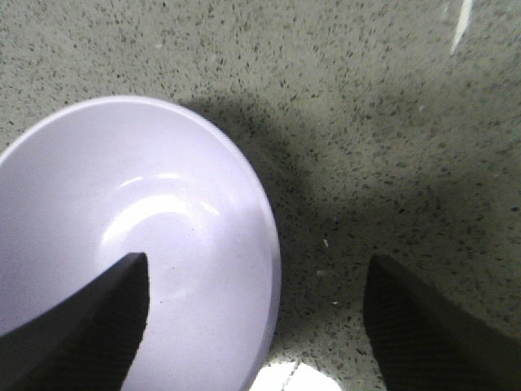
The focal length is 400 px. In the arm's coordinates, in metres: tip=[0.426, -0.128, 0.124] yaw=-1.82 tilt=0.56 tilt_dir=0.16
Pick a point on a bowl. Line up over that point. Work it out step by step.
Bowl: at (116, 177)
Where the gripper would land: (270, 278)
Gap right in the image ≈ -0.082 m
Gap up in the image ≈ 0.041 m
Image right, in the arm's axes = (cos(yaw), sin(yaw)) = (cos(-1.82), sin(-1.82)) = (-0.247, -0.969)
Image up, in the arm's axes = (-sin(yaw), cos(yaw)) = (0.969, -0.247)
Move = gap right · image right + gap up · image up = -0.082 · (-0.247, -0.969) + 0.041 · (0.969, -0.247) = (0.060, 0.069) m
New position = tip + move = (0.426, -0.128) + (0.060, 0.069) = (0.486, -0.059) m
Length of the move = √(0.060² + 0.069²) = 0.091 m
Lined up already (within 0.02 m)? 0.091 ≥ 0.02, so no
